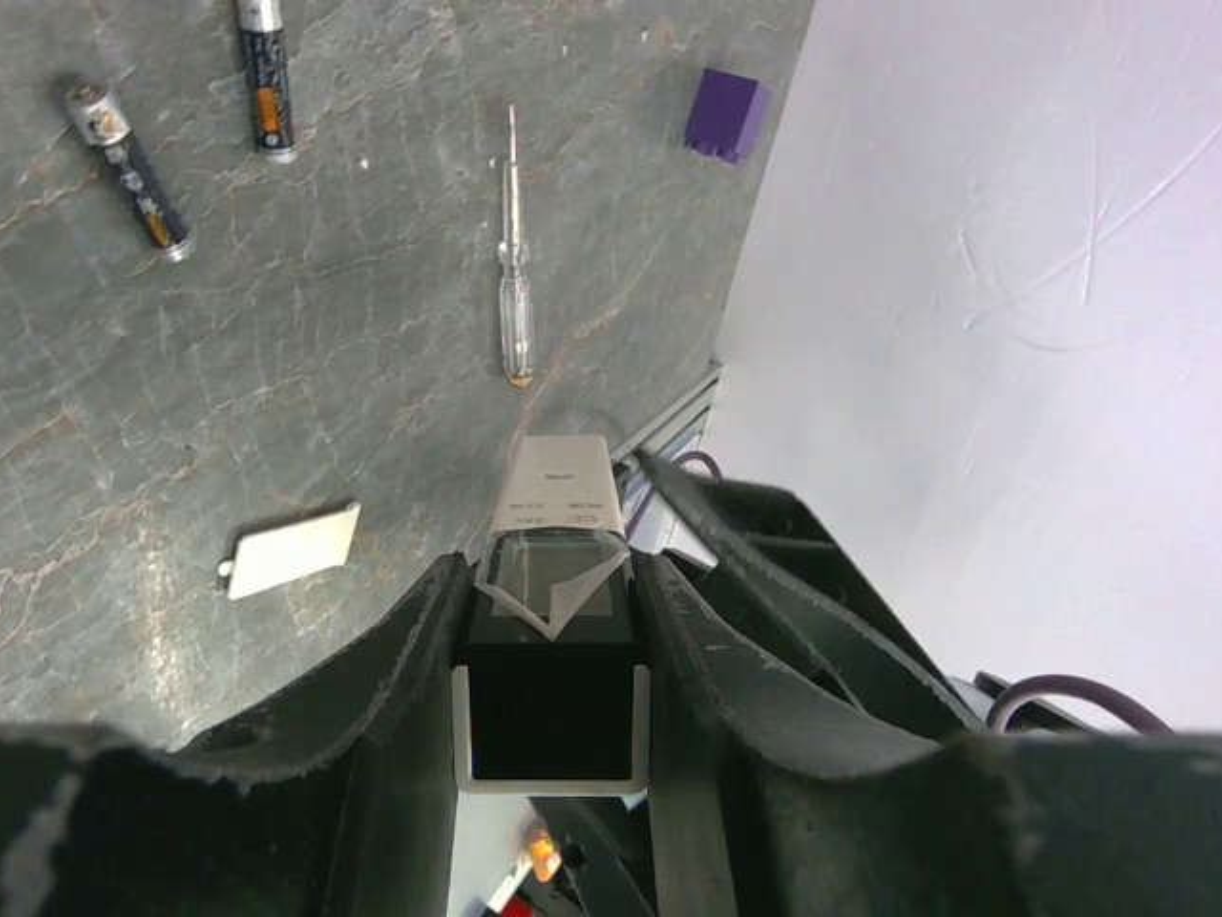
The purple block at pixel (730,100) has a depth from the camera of 45 cm.
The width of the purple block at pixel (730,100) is 4 cm.
